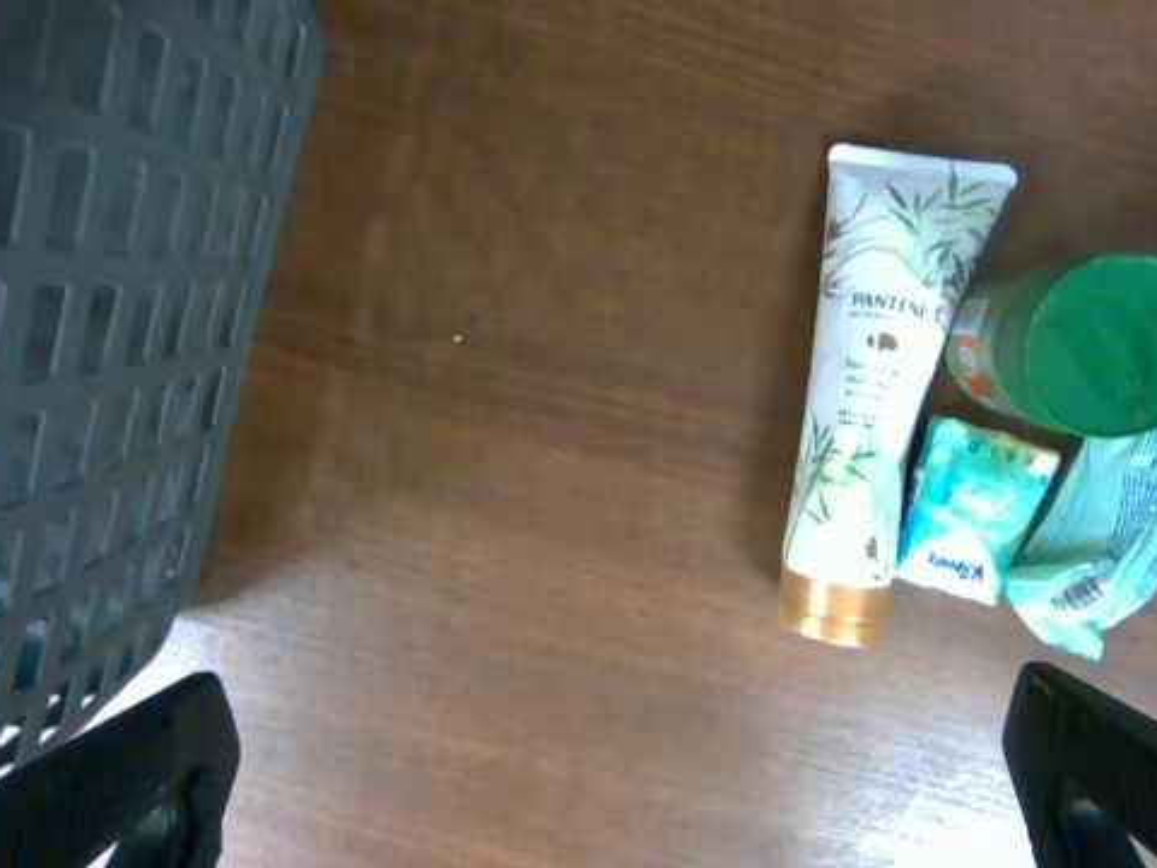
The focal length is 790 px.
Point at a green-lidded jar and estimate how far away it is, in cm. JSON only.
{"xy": [1083, 341], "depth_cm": 27.4}
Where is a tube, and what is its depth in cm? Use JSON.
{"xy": [917, 206], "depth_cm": 32.6}
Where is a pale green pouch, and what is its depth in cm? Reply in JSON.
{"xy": [1141, 490], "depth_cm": 32.9}
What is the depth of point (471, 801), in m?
0.404
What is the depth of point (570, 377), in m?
0.369
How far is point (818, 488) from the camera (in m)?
0.332
